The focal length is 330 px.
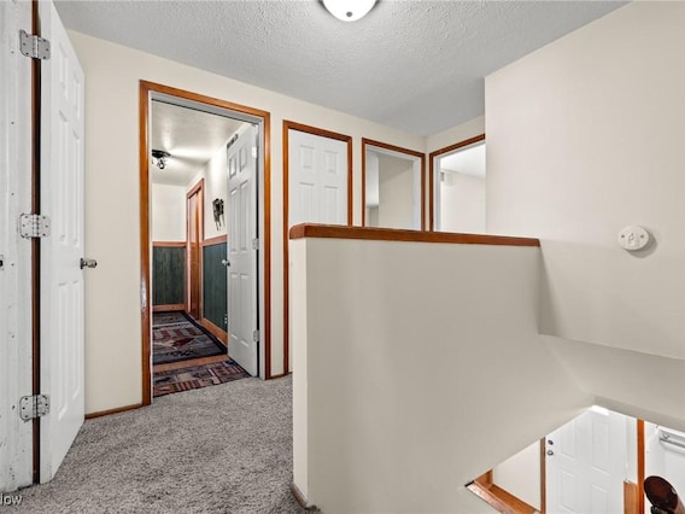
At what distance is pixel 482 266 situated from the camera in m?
1.71

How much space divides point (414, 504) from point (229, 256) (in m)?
2.63

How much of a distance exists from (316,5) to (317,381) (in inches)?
71.7

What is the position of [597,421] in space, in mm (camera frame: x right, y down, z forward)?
(2851, 1841, 3747)

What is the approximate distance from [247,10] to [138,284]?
5.48 feet

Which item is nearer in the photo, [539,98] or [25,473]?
[25,473]

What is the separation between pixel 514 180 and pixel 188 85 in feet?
7.52

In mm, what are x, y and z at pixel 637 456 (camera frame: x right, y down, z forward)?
(2967, 2009, 3375)

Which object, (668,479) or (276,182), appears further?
(668,479)

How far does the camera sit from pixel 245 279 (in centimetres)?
287

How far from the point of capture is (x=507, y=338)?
6.05 feet

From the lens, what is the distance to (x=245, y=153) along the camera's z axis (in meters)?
2.94

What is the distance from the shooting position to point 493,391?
1.74 metres

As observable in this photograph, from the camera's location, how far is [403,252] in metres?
1.38

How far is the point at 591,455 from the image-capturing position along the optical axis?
375 cm

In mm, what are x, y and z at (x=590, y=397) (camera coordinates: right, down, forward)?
(1651, 937, 2234)

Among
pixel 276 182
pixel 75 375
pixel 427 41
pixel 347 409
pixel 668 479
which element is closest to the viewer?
pixel 347 409

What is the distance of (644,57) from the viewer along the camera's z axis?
5.67ft

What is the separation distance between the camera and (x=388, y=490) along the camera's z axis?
1296 millimetres

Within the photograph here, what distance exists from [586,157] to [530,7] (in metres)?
0.87

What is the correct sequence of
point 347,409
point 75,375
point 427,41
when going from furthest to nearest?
1. point 427,41
2. point 75,375
3. point 347,409

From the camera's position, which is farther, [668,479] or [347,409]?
[668,479]

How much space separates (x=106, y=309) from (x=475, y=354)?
2056mm
